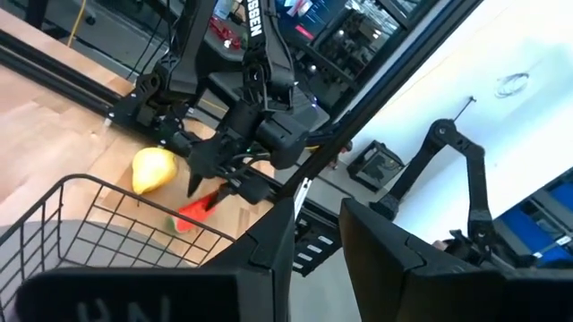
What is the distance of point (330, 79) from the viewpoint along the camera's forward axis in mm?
3424

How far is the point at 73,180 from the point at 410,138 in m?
3.435

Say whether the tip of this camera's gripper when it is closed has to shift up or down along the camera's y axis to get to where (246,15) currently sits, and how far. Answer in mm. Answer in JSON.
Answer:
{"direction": "up", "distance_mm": 254}

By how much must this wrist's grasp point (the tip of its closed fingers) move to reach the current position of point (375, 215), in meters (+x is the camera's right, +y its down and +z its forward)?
(0.016, -0.004, -0.023)

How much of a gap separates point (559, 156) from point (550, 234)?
3.246ft

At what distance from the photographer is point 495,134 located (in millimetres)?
2923

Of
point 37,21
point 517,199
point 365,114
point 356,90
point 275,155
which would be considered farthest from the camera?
point 356,90

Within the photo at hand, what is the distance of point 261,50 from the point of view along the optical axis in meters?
0.444

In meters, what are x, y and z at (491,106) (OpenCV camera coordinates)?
(2.144, -0.598, 3.033)

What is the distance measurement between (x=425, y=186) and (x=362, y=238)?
349.1 centimetres

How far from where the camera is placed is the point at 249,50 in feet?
1.499

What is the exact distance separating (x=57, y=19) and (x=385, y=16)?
2920mm

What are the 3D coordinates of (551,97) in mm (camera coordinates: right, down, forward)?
(2425, -613, 2646)

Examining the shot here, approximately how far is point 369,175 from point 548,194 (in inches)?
75.33

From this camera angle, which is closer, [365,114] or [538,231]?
[365,114]

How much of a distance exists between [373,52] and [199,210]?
3222mm

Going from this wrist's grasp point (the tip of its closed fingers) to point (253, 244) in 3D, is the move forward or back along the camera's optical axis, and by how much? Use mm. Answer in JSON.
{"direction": "back", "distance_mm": 41}

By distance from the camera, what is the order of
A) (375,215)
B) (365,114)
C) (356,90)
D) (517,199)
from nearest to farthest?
1. (375,215)
2. (365,114)
3. (517,199)
4. (356,90)

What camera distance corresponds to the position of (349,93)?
347.9 centimetres

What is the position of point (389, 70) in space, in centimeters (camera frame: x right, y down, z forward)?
(20.3, -19.0, 58.8)

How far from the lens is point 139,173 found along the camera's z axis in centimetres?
51.6

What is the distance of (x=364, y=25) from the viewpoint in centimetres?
314.4

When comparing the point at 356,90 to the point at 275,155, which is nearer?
the point at 275,155

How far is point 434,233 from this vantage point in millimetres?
3171

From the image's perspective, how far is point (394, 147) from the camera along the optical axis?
11.390 ft

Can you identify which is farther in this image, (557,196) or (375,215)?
(557,196)

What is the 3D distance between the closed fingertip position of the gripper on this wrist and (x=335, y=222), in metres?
0.822
